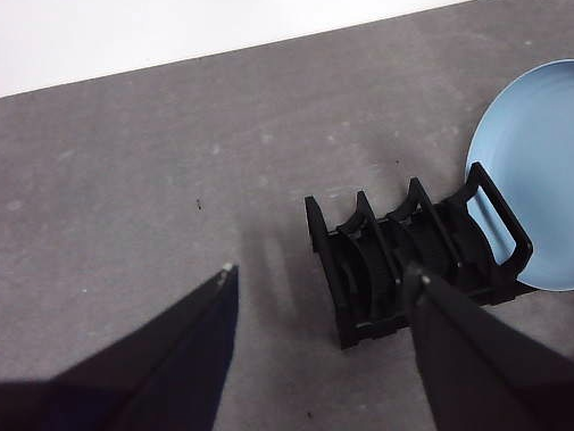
the light blue plate at (570, 171) horizontal side vs hand ... right
the light blue plate at (570, 171) z distance from camera ... 47.2cm
